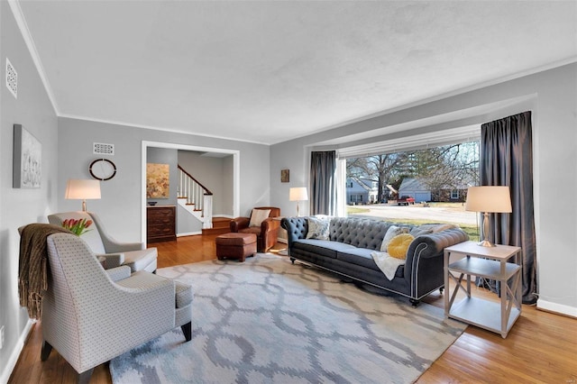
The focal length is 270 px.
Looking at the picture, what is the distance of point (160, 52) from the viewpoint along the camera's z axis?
7.97ft

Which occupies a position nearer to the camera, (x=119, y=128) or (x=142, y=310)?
(x=142, y=310)

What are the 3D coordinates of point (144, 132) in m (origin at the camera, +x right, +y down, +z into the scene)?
(-2.73, -1.12, 5.13)

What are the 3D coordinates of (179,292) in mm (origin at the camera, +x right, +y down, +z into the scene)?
(-887, 821, 2205)

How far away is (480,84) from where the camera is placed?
3.13 metres

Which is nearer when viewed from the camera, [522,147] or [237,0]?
[237,0]

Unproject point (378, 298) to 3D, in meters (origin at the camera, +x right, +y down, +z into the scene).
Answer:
(1.05, 1.25, 3.15)

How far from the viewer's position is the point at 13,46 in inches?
76.2

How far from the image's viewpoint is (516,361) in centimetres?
200

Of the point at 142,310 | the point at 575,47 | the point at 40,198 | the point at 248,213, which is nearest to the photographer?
the point at 142,310

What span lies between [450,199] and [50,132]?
226 inches

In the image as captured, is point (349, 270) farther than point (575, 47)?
Yes

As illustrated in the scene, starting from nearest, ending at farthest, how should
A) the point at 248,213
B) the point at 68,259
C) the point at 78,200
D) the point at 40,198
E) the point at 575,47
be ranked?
the point at 68,259 → the point at 575,47 → the point at 40,198 → the point at 78,200 → the point at 248,213

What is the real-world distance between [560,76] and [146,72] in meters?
4.19

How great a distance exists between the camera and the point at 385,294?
3287 mm

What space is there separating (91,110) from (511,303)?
5.83 metres

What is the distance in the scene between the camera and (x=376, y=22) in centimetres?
201

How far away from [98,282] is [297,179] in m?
4.66

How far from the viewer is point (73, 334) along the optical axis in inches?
65.4

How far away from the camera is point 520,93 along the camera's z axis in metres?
2.91

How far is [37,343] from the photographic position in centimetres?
224

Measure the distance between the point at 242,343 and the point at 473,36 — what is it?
124 inches

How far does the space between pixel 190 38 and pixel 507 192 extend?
3.23 metres
